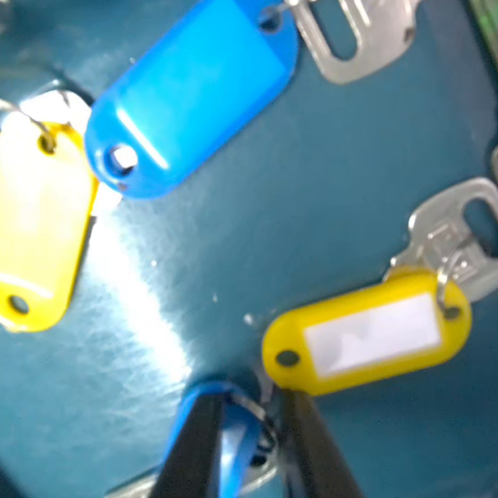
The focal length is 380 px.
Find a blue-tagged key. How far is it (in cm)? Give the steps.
Position in the image: (216, 68)
Opposite edges: (101, 180), (261, 26)
Size in the image = √((261 − 101)² + (180 − 26)²) = 222 px
Physical size ≈ 4.2 cm
Distance = focal length × physical size ÷ size in the image = 380 × 4.2 ÷ 222 = 7.2 cm
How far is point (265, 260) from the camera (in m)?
0.09
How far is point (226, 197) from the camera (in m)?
0.09
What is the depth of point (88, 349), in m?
0.09
